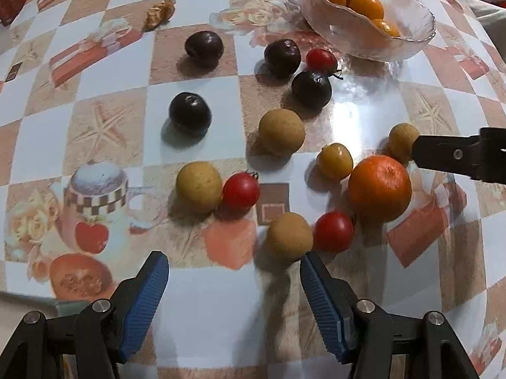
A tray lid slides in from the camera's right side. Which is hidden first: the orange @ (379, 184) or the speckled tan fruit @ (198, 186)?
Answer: the orange
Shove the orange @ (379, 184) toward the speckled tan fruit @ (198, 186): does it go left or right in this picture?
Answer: left
